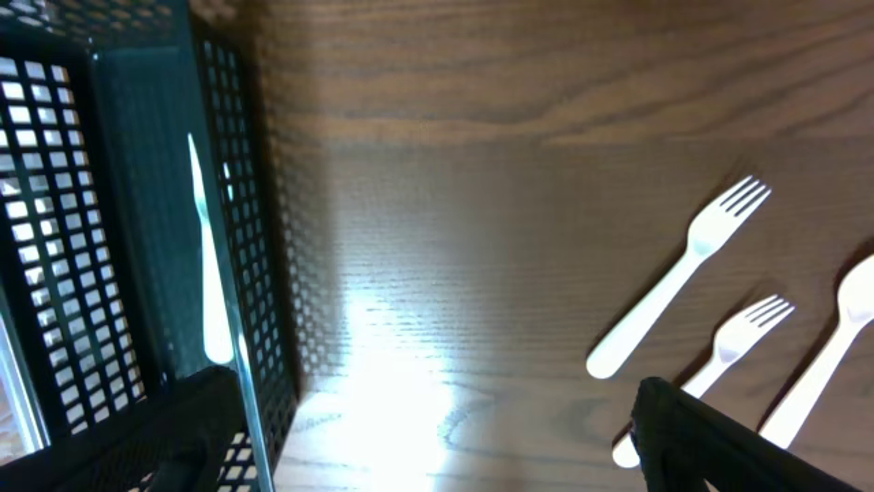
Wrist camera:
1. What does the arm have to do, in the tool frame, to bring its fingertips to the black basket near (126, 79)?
Go 19.6 centimetres left, 5.0 centimetres up and 22.3 centimetres forward.
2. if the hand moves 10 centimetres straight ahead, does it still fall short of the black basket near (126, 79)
Yep.
